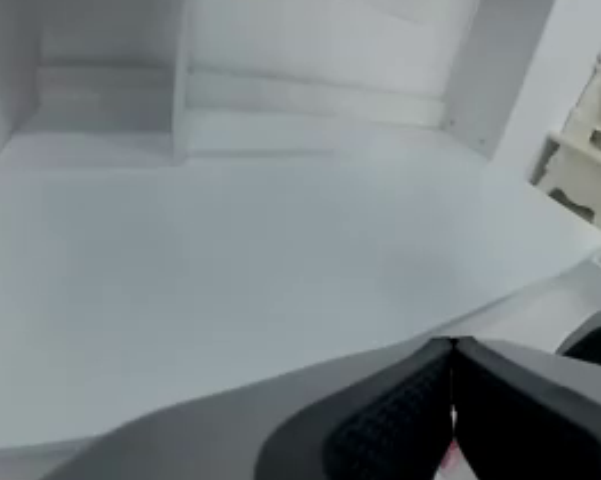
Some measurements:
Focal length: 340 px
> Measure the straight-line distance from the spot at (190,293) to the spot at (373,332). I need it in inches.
Roughly 6.8 in in a straight line.
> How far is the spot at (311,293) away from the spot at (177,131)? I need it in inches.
Straight line: 12.0 in.
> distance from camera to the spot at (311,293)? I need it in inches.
The camera is 14.3 in from the spot at (311,293).
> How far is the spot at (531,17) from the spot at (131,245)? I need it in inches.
The distance is about 34.4 in.
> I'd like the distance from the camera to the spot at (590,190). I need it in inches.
Somewhere near 42.4 in.
